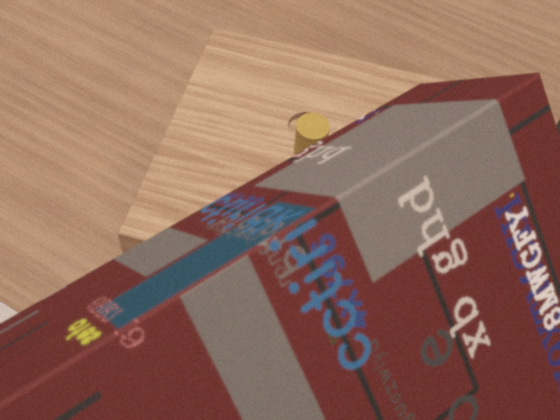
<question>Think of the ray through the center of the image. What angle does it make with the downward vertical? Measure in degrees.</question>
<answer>34</answer>
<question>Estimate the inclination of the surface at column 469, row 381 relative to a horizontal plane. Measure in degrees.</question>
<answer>45</answer>
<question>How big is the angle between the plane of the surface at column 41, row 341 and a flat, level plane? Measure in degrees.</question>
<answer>45</answer>
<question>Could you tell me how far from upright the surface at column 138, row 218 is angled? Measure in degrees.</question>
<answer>90</answer>
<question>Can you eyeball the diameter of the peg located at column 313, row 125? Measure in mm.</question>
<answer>12</answer>
